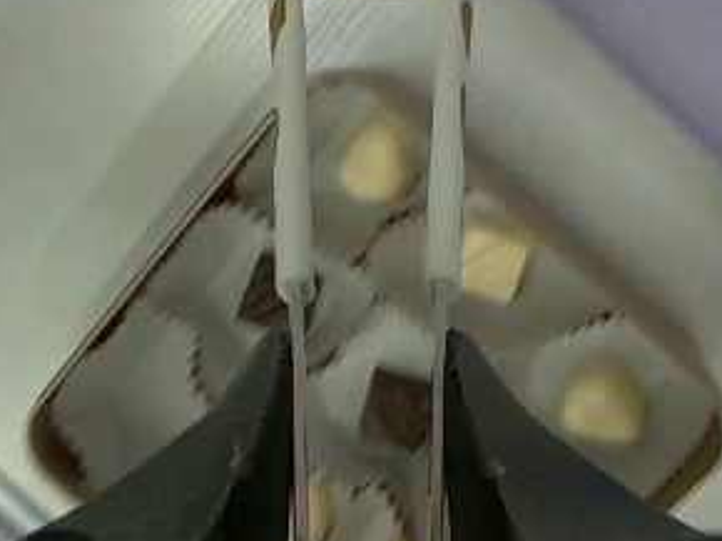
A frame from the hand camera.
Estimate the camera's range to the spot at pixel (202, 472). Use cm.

Roughly 9.4 cm

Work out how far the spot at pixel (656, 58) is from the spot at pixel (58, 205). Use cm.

Roughly 23.6 cm

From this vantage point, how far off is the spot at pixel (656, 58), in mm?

Roughly 339 mm

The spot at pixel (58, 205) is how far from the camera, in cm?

Roughly 39.0 cm

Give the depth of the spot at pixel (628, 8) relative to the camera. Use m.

Roughly 0.337 m

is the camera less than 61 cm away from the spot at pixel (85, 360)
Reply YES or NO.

YES

